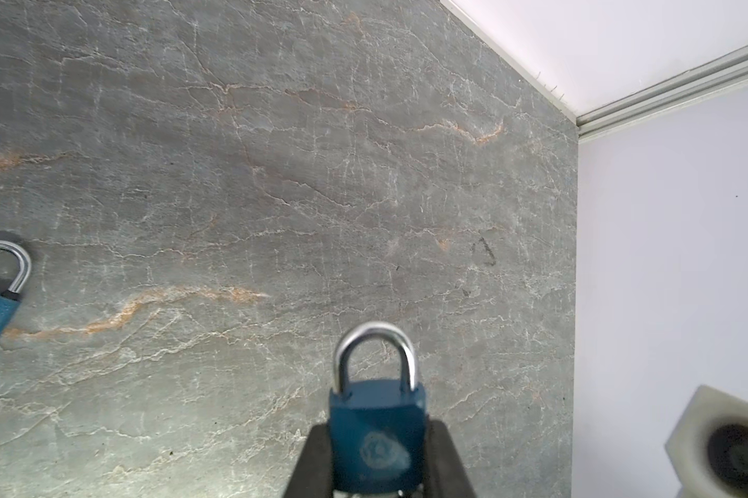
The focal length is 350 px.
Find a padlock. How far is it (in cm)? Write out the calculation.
Position in the image: (376, 408)
Endpoints: (329, 408), (425, 408)
Span in the image = 425 - 329 = 96 px
Actual span ≈ 2.3 cm
Depth = focal length · actual span / span in the image = 350 · 2.3 / 96 = 8.4 cm
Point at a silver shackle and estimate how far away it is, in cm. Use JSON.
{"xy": [372, 330], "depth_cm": 8.5}
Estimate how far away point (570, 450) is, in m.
0.525
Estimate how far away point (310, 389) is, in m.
0.313
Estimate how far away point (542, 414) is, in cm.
49.6
